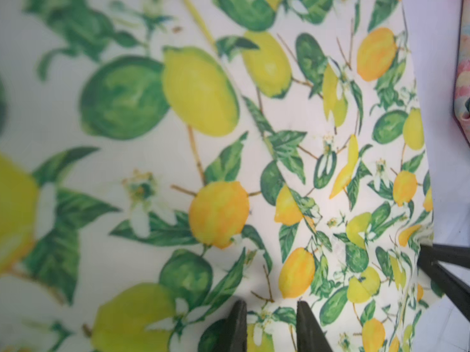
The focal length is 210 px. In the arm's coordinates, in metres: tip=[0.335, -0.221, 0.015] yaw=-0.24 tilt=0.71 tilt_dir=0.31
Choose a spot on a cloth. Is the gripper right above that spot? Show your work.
Cloth: pixel (190, 160)
Going straight down, the gripper lands at: (252, 303)
Gap right in the picture ≈ -0.027 m
Gap up in the picture ≈ 0.062 m
Picture right, in the arm's axes = (cos(yaw), sin(yaw)) = (cos(-0.24), sin(-0.24)) = (0.971, -0.238)
Picture up, in the arm's axes = (-sin(yaw), cos(yaw)) = (0.238, 0.971)
Move = gap right × picture right + gap up × picture up = -0.027 × (0.971, -0.238) + 0.062 × (0.238, 0.971) = (-0.011, 0.067) m
New position = tip + move = (0.335, -0.221) + (-0.011, 0.067) = (0.324, -0.154) m
Length of the move = √((-0.011)² + 0.067²) = 0.068 m
Lined up (within 0.02 m)? 0.068 ≥ 0.02, so no
